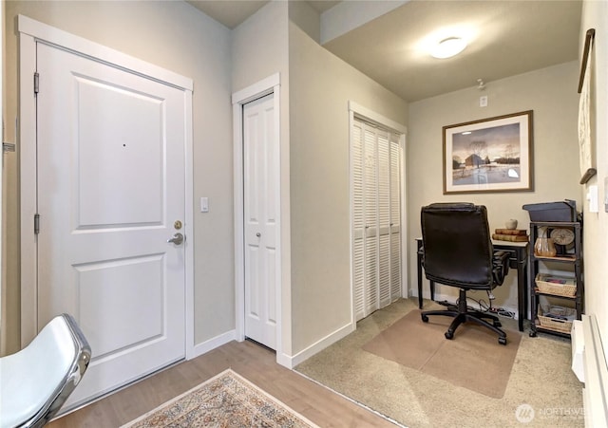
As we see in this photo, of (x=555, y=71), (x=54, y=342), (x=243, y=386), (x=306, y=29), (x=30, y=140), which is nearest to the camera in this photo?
(x=54, y=342)

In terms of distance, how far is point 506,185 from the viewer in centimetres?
294

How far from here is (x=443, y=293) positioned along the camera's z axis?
338 centimetres

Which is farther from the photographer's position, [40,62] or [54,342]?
[40,62]

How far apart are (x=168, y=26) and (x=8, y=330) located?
6.77 feet

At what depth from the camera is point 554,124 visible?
2695 millimetres

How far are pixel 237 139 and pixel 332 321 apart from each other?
170cm

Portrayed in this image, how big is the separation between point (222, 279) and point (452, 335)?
1958 millimetres

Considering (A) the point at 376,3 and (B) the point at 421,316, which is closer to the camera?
(A) the point at 376,3

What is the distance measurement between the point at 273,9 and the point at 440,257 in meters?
2.40

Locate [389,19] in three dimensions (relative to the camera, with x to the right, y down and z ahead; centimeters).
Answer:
(59, -135, 201)

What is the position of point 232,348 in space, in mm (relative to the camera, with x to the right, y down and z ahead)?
(-569, 1071, 2291)

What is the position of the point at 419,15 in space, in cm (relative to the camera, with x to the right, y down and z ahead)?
(78, -135, 196)

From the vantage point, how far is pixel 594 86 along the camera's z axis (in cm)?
133

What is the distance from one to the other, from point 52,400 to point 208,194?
5.38ft

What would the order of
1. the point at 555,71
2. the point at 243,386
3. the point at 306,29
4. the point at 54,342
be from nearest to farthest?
1. the point at 54,342
2. the point at 243,386
3. the point at 306,29
4. the point at 555,71

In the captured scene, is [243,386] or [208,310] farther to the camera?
[208,310]

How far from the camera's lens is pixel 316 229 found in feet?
7.42

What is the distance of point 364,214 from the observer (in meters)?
2.88

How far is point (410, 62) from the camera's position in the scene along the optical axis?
2.60m

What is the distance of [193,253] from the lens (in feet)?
7.09

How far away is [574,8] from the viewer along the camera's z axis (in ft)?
6.11

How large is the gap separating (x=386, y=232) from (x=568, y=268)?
162cm
